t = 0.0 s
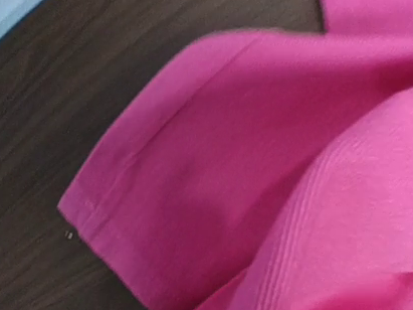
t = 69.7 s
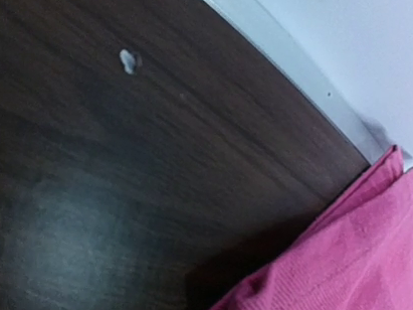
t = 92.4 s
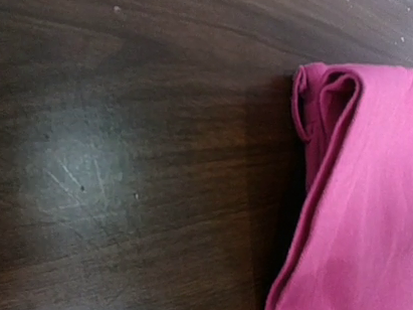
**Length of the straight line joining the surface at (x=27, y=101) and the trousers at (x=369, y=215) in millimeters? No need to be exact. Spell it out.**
Two hundred twenty-eight millimetres.

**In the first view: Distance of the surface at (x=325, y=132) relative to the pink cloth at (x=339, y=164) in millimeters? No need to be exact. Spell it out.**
Sixty-six millimetres.

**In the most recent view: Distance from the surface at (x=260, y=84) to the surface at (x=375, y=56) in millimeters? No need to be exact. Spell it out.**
One hundred eighty-six millimetres.

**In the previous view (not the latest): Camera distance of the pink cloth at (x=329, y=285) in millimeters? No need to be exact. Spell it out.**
One hundred seventeen millimetres.

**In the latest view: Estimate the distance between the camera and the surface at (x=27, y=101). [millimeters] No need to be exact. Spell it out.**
One hundred thirty millimetres.

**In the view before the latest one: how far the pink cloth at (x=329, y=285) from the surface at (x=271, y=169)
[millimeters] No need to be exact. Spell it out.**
Fifty-one millimetres.

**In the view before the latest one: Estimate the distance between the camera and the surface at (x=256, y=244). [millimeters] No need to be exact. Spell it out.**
One hundred seven millimetres.

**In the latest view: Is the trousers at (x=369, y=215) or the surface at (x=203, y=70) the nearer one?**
The surface at (x=203, y=70).

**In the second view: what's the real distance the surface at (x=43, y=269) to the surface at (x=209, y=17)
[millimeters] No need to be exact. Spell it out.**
Eighty-three millimetres.

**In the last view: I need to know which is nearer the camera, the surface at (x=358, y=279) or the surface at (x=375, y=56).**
The surface at (x=358, y=279).

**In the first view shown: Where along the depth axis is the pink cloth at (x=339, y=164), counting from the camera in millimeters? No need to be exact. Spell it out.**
One hundred sixteen millimetres.

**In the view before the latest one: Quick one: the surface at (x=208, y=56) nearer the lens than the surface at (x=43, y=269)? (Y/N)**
N.

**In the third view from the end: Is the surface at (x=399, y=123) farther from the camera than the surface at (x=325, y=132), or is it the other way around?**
The surface at (x=325, y=132).

